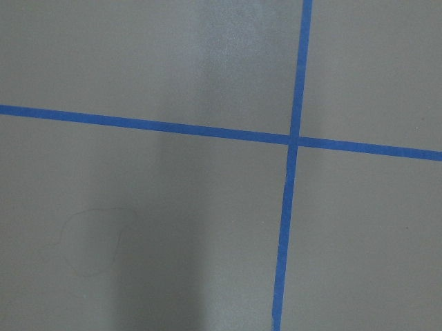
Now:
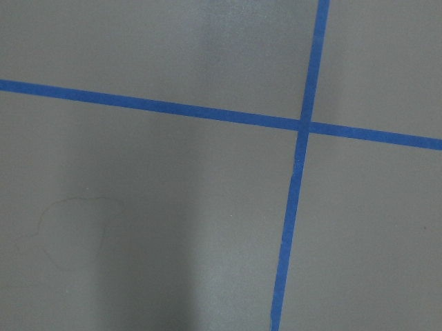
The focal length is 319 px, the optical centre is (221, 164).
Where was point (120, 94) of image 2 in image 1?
[134, 118]
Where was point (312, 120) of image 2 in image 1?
[300, 135]
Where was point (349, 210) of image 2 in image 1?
[337, 214]
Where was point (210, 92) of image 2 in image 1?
[211, 113]
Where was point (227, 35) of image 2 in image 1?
[224, 66]
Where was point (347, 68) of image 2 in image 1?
[327, 91]
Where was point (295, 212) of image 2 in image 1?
[290, 216]
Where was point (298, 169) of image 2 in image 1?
[290, 178]
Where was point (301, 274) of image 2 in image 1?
[298, 274]
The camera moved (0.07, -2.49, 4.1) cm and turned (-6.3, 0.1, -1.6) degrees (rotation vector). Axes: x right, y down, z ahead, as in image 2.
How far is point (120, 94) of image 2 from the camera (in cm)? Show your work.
In image 1: (134, 118)
Lens distortion: small
Without the rotation = (134, 118) rotated by (6.3, -0.1, 1.6) degrees = (133, 79)
Shift in y = 79 - 94 = -15 px
Pixels from centre = 79 - 164 = -85 px
Depth = (focal length * move down - pixels from centre * move ahead) / shift = (319 * (-2.49) - (-85) * 4.1) / (-15) = (-794.31 - (-348.5)) / (-15) = -445.81 / (-15) = 29.7 cm
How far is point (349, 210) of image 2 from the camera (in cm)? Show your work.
In image 1: (337, 214)
Lens distortion: small
Without the rotation = (337, 214) rotated by (6.3, -0.1, 1.6) degrees = (334, 182)
Shift in y = 182 - 210 = -28 px
Pixels from centre = 182 - 164 = 18 px
Depth = (focal length * move down - pixels from centre * move ahead) / shift = (319 * (-2.49) - 18 * 4.1) / (-28) = (-794.31 - 73.8) / (-28) = -868.11 / (-28) = 31.0 cm
